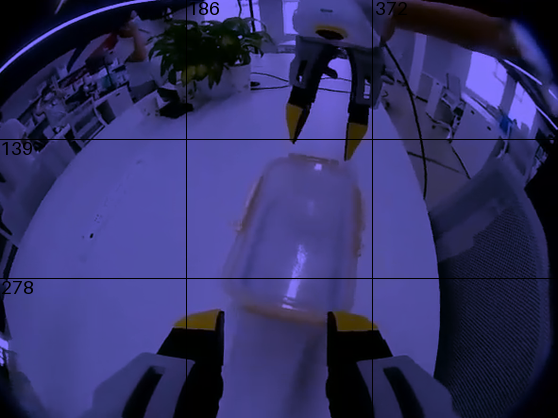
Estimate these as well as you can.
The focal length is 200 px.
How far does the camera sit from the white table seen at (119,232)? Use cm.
26.0 centimetres.
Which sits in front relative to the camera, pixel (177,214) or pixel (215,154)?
Pixel (177,214).
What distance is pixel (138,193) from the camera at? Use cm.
31.4 centimetres.
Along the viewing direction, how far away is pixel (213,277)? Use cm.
21.9 centimetres.
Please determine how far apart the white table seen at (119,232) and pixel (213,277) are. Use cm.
20.4 centimetres.
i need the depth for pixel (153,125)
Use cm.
50.7 centimetres.
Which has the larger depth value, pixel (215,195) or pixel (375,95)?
Pixel (215,195).
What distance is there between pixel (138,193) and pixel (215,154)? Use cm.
17.3 centimetres.
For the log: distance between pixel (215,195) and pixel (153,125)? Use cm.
44.2 centimetres.
